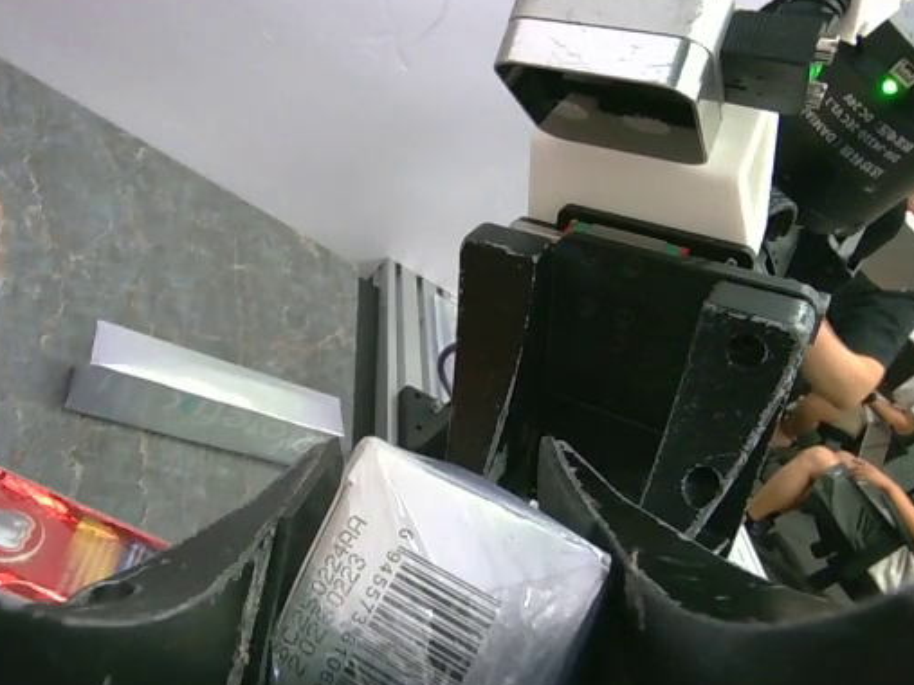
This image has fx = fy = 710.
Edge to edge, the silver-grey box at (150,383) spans 0.06 meters.
